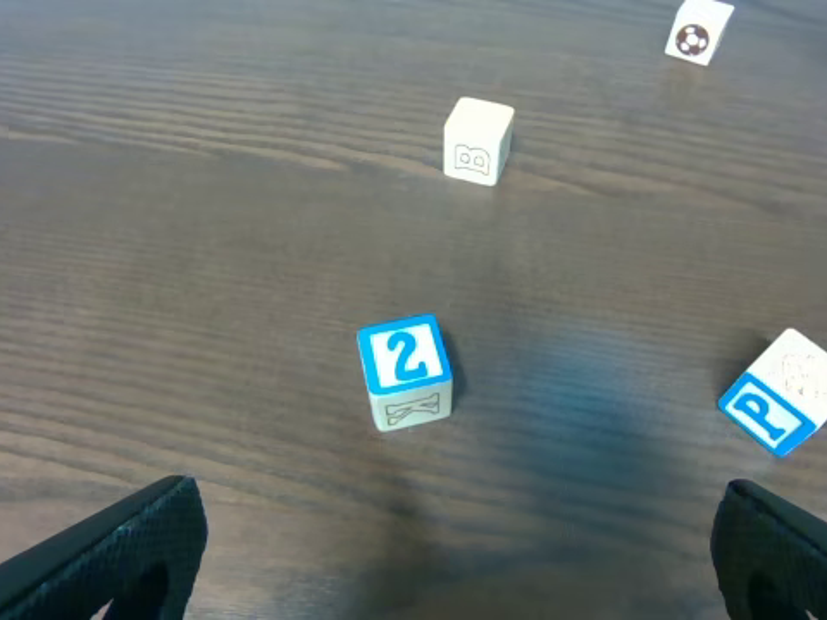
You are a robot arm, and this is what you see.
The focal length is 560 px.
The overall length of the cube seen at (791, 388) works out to 41 millimetres.
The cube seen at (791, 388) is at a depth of 199 millimetres.
